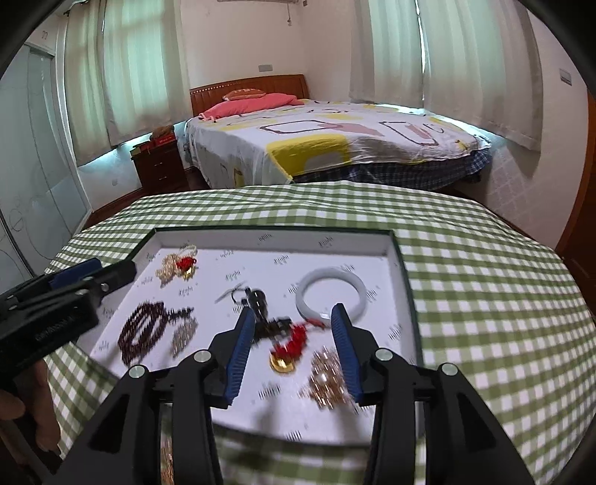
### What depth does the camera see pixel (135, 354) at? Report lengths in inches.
Roughly 6.9 in from the viewpoint.

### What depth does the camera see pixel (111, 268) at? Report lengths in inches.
Roughly 4.8 in from the viewpoint.

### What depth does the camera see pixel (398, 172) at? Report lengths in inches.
Roughly 25.6 in from the viewpoint.

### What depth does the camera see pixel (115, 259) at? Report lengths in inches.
Roughly 12.2 in from the viewpoint.

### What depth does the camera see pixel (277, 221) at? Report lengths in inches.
Roughly 12.7 in from the viewpoint.

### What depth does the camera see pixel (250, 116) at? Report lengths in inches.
Roughly 52.6 in from the viewpoint.

